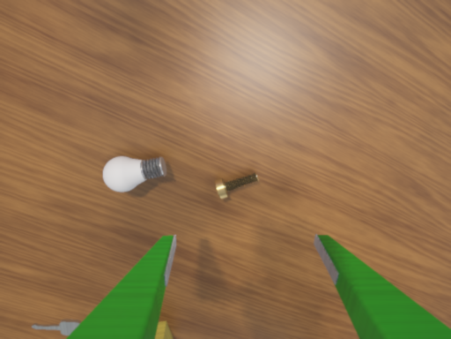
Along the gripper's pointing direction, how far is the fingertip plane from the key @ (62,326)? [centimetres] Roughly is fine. 6 centimetres
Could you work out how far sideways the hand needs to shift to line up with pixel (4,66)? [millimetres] 147 millimetres left
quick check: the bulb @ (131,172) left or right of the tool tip left
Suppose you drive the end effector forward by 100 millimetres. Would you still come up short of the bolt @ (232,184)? no
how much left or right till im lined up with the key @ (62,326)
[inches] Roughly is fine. 7 inches left
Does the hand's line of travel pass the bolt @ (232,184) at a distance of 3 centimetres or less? yes
